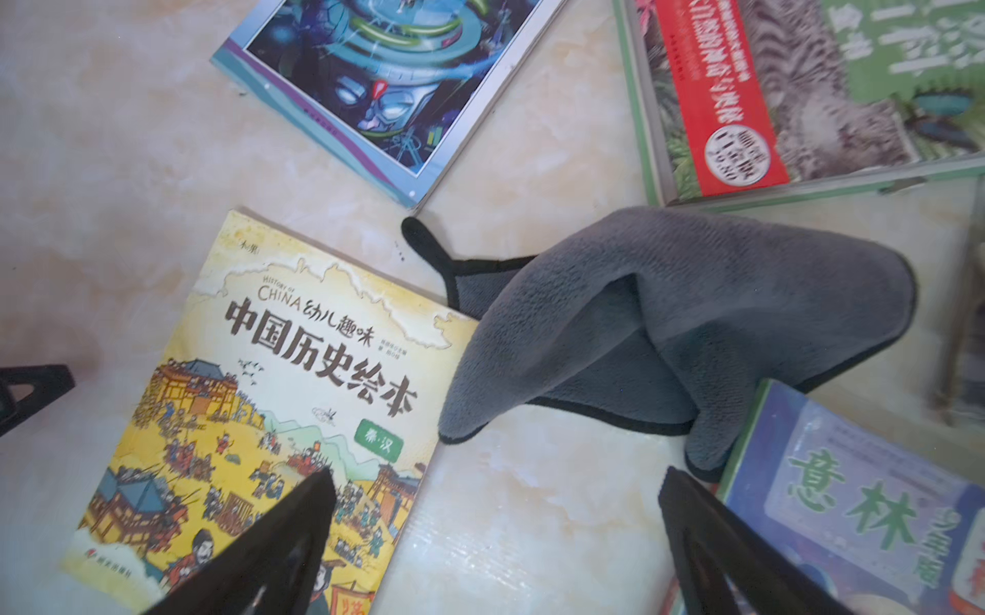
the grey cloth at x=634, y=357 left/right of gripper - right
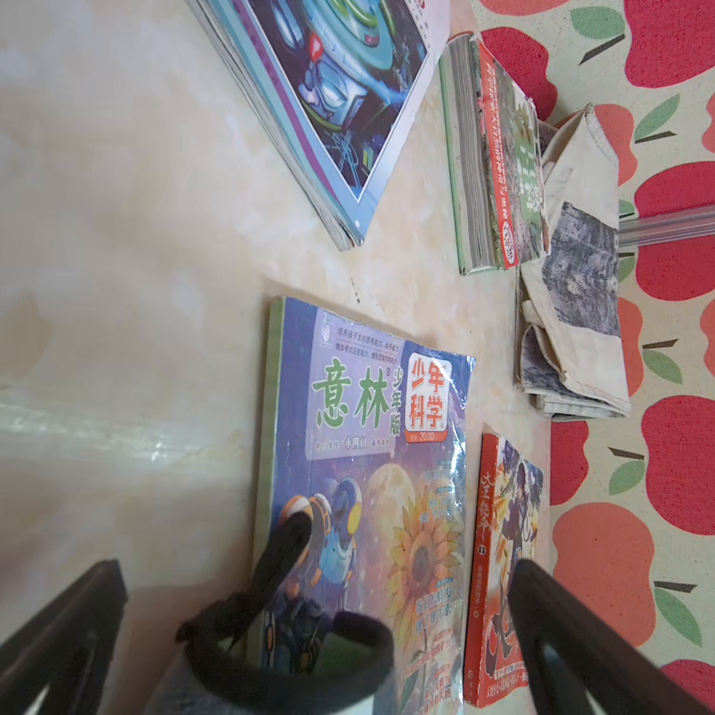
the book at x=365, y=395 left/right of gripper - right
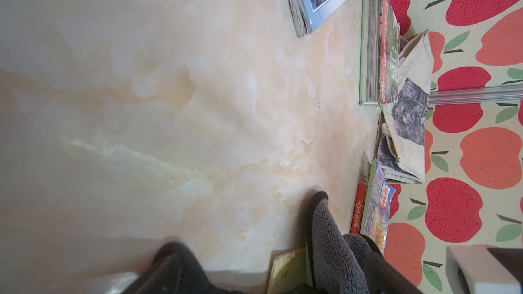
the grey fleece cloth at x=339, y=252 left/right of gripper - right
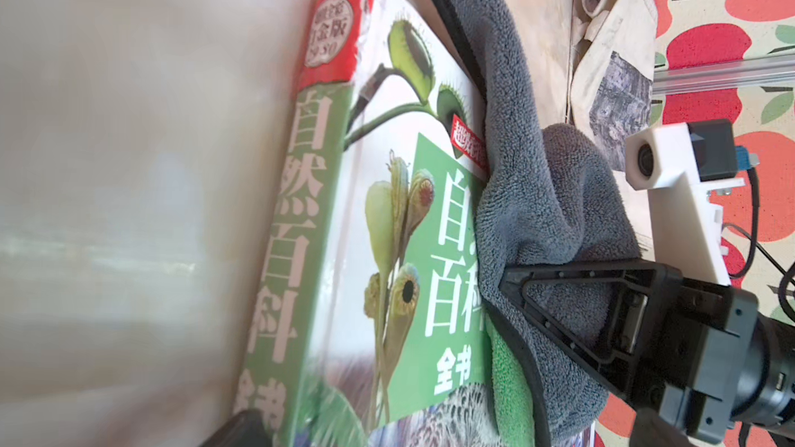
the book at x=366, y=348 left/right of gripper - left
